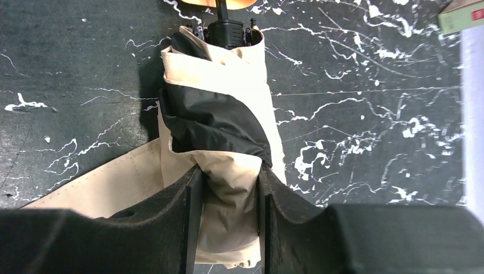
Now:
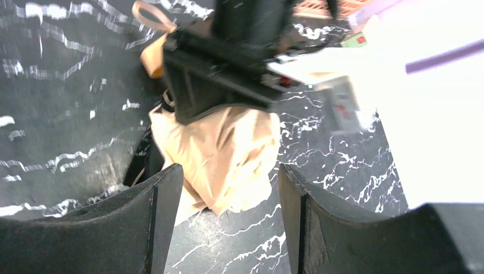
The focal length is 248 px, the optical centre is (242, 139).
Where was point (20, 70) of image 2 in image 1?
out of view
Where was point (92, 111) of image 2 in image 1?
out of view
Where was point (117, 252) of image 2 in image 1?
on the gripper
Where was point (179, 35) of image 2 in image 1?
moved
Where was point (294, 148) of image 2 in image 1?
[329, 181]
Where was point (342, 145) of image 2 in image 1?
[401, 176]
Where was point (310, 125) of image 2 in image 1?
[362, 145]
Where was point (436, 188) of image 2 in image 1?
out of view
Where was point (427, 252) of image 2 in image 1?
on the gripper
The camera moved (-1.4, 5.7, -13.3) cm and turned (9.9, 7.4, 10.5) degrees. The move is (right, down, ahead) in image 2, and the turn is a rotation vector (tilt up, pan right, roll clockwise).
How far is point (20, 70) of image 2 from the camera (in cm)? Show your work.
Match in image 1: out of view, so can't triangulate
Estimated depth ≈ 19.4 cm
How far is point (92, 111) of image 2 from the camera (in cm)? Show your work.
Match in image 1: out of view, so can't triangulate
Estimated depth ≈ 21.9 cm
